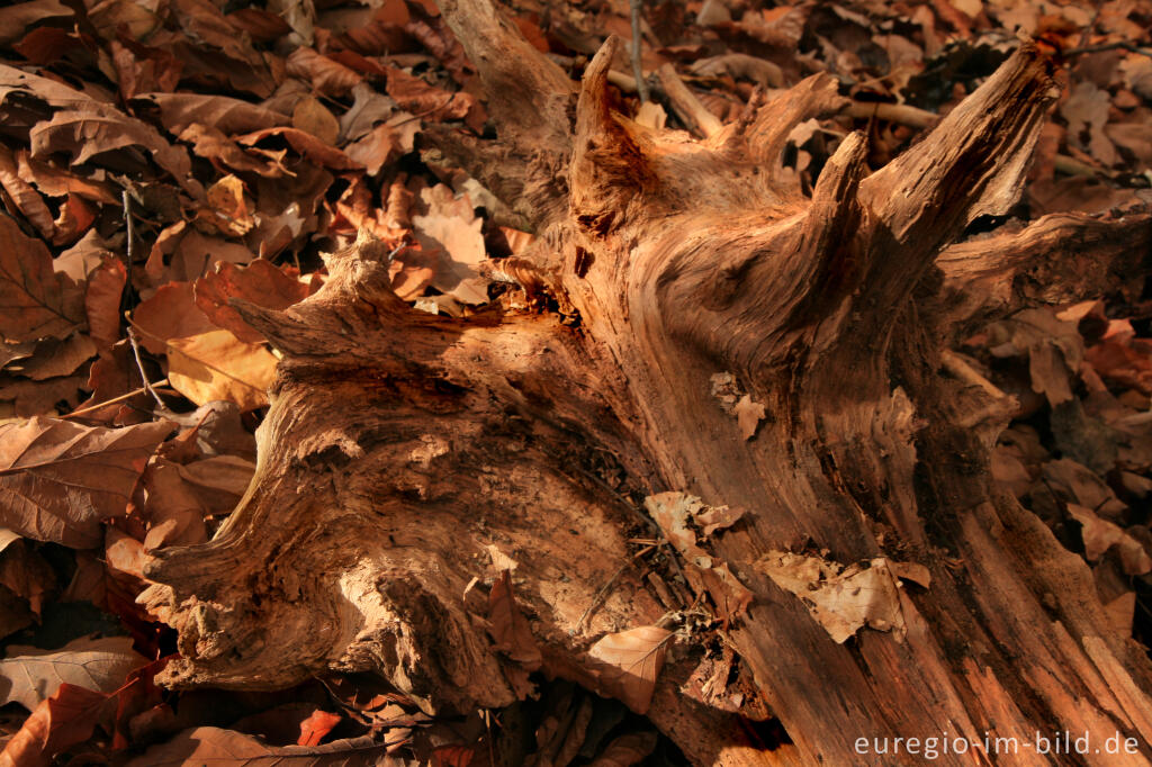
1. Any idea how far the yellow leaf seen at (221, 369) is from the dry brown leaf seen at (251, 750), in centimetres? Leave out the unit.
18.3
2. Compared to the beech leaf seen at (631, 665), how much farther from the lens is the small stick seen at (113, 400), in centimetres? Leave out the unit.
8.9
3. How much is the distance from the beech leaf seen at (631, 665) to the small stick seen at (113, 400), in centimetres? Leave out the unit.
28.8
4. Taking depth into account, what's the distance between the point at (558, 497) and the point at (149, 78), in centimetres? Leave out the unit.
38.3
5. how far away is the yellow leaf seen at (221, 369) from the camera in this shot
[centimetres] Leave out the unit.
40.7
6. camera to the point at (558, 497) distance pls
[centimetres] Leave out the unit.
34.8
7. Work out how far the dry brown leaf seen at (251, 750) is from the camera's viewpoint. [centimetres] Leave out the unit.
32.4
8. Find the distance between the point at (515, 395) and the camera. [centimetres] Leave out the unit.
34.1
